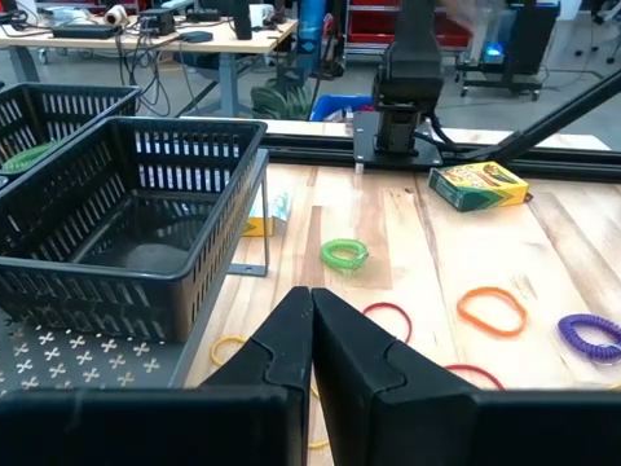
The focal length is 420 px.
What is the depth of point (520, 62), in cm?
339.2
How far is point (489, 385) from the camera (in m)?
0.325
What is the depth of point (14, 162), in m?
0.327
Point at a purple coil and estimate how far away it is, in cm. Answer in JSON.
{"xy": [599, 351], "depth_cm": 34.4}
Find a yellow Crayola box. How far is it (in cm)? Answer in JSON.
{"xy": [479, 187], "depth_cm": 52.9}
